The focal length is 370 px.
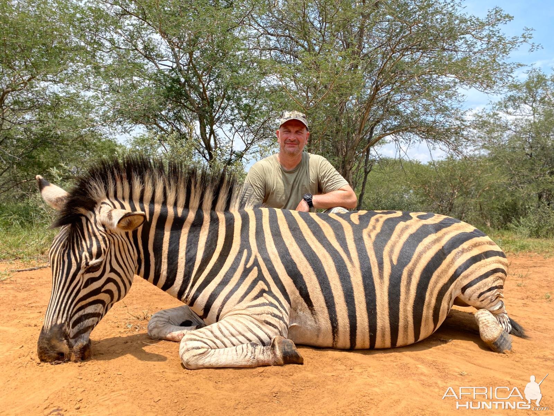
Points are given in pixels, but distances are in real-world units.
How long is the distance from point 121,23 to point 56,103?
319 centimetres

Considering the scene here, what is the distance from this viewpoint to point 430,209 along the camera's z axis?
1695 centimetres

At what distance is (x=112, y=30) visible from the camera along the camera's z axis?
11.3 metres

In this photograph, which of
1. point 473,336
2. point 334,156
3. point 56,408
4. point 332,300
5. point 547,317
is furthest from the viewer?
point 334,156

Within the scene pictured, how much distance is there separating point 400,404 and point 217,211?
204cm

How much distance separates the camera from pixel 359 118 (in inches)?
535

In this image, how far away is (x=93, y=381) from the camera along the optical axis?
2.42m

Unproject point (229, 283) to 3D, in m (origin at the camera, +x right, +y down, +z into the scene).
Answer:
(-0.38, 0.60, 2.99)

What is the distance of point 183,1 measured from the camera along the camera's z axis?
1078 centimetres

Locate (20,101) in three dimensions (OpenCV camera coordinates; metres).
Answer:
(-7.92, -3.28, 11.46)

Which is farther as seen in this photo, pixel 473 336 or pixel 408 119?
pixel 408 119

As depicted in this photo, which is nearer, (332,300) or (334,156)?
(332,300)

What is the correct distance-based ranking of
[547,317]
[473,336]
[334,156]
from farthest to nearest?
[334,156] > [547,317] > [473,336]

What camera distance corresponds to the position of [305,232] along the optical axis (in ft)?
11.0

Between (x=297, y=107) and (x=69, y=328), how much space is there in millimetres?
8603

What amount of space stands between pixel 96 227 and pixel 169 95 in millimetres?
10083

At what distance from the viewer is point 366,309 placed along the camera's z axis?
3113 millimetres

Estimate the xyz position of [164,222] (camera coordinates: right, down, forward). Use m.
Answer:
(-0.94, 0.12, 3.11)

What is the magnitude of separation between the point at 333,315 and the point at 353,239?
0.71 meters

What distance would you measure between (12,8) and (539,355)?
13821 mm

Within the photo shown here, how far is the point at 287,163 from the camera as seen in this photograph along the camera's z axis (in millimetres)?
5219

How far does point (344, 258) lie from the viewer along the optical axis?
325cm

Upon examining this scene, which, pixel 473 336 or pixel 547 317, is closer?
pixel 473 336
